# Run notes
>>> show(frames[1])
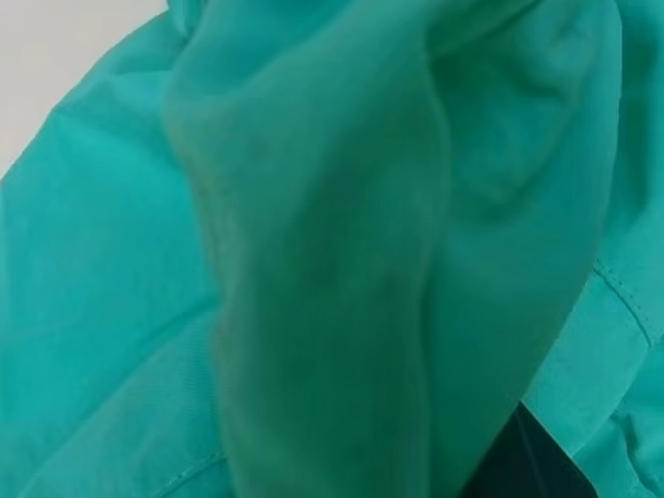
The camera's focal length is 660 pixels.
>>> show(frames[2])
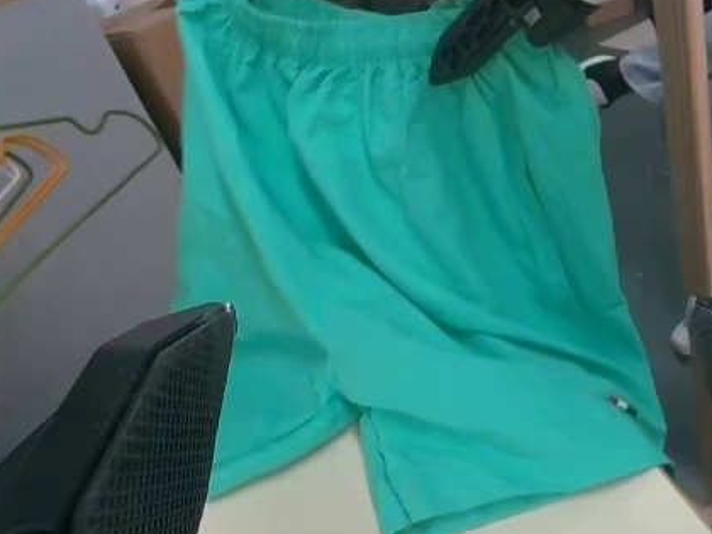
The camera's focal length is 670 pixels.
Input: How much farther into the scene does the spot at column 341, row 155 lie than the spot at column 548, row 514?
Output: approx. 84 millimetres
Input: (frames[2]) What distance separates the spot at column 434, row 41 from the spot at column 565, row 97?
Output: approx. 85 millimetres
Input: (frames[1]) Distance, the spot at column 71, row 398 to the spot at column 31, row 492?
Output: approx. 22 millimetres
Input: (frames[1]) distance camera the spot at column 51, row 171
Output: approx. 161 millimetres
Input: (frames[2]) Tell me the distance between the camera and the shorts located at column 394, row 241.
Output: approx. 428 millimetres
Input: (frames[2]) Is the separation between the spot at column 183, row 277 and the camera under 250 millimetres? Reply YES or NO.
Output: NO
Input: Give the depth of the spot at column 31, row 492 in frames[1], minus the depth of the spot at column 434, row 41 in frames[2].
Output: -281 millimetres
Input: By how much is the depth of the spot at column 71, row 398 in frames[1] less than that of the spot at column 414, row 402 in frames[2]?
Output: 260 millimetres
